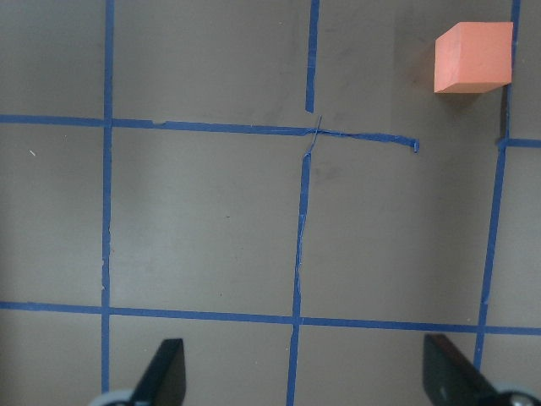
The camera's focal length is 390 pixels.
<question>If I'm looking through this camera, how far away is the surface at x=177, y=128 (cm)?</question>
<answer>Somewhere near 47.8 centimeters.</answer>
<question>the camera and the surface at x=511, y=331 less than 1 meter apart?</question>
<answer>yes</answer>
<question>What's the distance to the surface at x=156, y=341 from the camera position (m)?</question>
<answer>The surface at x=156, y=341 sits about 0.508 meters away.</answer>
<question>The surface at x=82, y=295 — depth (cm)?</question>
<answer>50.2 centimeters or so.</answer>
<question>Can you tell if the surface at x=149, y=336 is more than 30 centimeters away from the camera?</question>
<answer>yes</answer>
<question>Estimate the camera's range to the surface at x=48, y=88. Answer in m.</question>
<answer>It's about 0.474 meters away.</answer>
